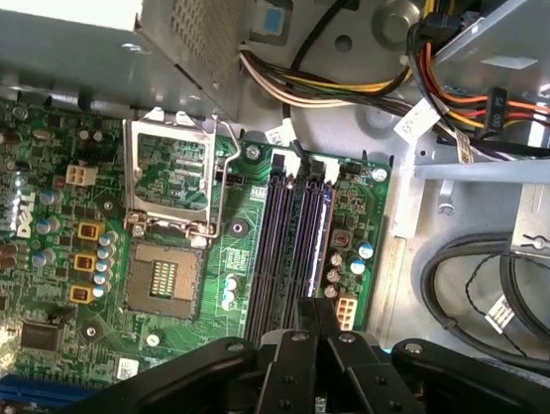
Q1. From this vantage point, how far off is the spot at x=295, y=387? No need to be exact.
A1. 9 cm

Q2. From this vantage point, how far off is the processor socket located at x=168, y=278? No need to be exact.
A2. 23 cm

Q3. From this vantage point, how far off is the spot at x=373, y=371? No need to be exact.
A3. 9 cm

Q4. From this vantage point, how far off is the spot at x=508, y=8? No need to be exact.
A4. 12 cm

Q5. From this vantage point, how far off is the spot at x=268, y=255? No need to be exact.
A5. 22 cm

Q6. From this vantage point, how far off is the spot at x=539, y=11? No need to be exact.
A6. 11 cm

